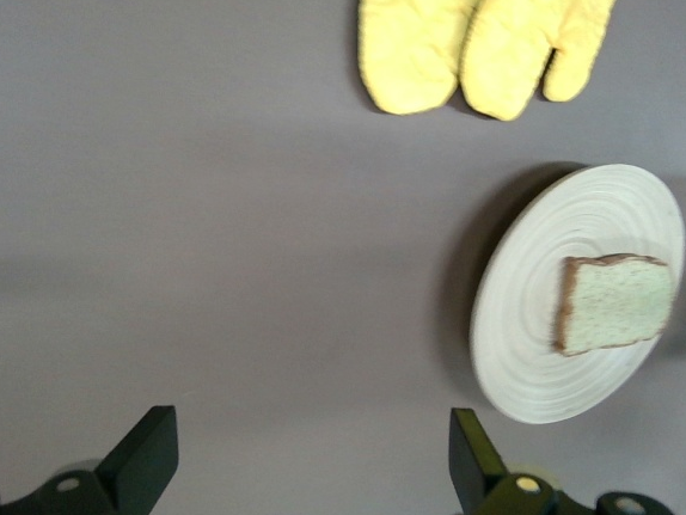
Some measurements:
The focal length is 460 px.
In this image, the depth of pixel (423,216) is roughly 43 cm.
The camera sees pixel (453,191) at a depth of 44 cm.
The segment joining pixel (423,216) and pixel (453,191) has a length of 4 cm.
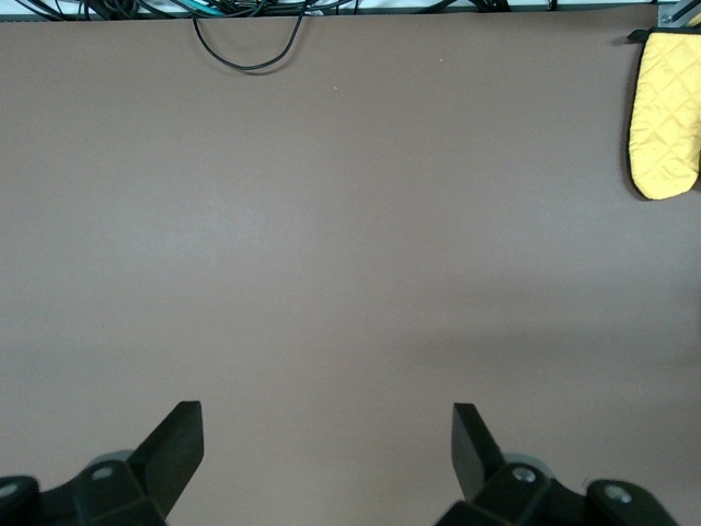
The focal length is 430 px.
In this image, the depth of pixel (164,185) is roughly 62 cm.
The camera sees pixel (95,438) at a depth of 63 cm.
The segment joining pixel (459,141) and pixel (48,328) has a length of 66 cm.
